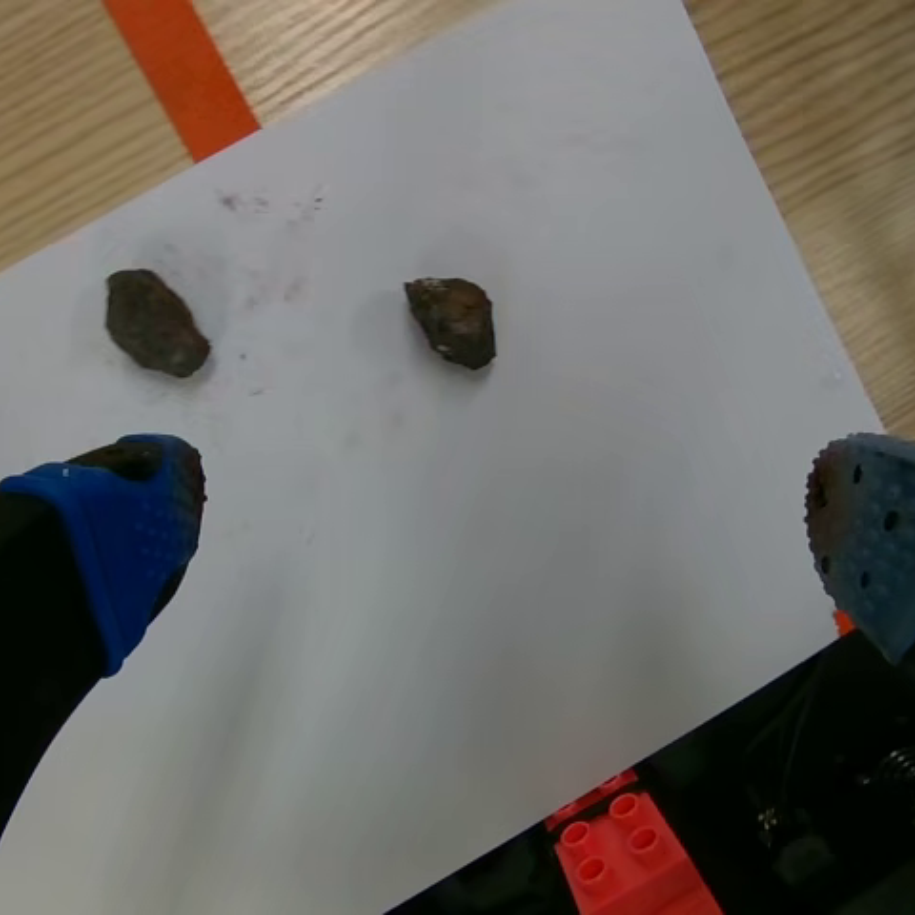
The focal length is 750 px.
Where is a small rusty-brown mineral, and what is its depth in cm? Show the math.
Pixel: (450, 309)
Opposite edges: (446, 278), (455, 363)
Span in the image = √((455 - 446)² + (363 - 278)²) = 85 px
Real span ≈ 2.2 cm
Distance = focal length × real span / span in the image = 750 × 2.2 / 85 = 19.4 cm
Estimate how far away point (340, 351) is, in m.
0.204
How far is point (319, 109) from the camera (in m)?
0.198
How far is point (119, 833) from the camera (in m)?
0.210
